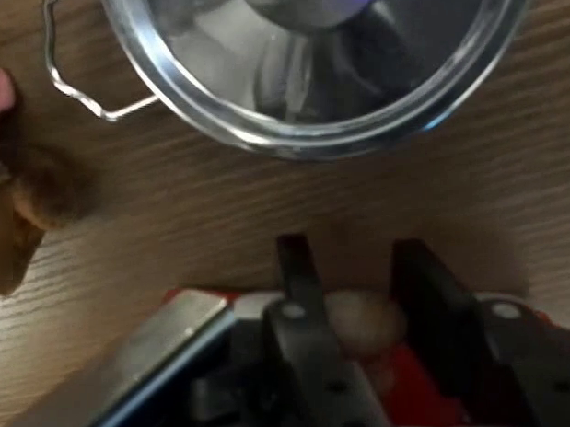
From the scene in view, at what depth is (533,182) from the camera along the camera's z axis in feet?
0.655

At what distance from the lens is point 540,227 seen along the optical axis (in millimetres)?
204

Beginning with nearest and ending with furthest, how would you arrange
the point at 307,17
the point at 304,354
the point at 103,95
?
1. the point at 304,354
2. the point at 307,17
3. the point at 103,95

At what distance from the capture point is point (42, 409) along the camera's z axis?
9.9 cm

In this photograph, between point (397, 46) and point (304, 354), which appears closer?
point (304, 354)

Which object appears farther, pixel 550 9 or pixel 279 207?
pixel 279 207

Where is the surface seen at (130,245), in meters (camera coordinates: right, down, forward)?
(-0.051, 0.011, 0.221)

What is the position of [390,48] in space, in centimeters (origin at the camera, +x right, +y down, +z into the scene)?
(2.7, -4.2, 17.2)

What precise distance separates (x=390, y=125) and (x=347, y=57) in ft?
0.069

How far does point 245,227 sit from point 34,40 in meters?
0.086

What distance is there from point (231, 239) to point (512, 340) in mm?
116

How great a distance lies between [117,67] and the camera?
0.654 ft

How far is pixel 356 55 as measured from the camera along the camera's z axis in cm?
17.3

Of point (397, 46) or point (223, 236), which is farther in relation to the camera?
point (223, 236)

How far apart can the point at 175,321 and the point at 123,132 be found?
101mm

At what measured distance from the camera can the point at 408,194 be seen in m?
0.205

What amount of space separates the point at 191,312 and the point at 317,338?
0.025 m

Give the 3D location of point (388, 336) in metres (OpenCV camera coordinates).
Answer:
(0.023, 0.028, 0.155)

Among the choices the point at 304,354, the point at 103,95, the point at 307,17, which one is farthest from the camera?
the point at 103,95

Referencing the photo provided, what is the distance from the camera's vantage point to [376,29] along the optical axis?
17.1cm

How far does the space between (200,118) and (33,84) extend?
60 millimetres

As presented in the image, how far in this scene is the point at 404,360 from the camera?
153mm

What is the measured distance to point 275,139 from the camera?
0.594ft
